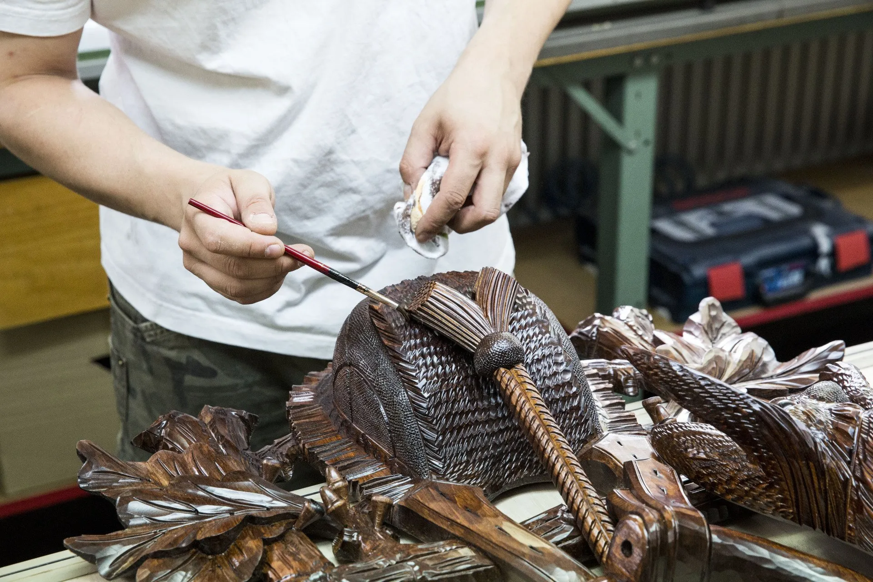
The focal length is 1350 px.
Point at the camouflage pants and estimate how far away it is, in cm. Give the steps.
Position in the image: (193, 378)
Opposite edges: (112, 364), (320, 369)
Apparent size = √((320 − 112)² + (369 − 364)²) = 208 px
Real size ≈ 21.0 cm
Distance from the camera = focal length × real size / apparent size = 1350 × 21.0 / 208 = 136.3 cm
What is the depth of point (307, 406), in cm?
116.2
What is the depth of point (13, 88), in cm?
120.1
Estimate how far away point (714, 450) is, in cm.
103.3
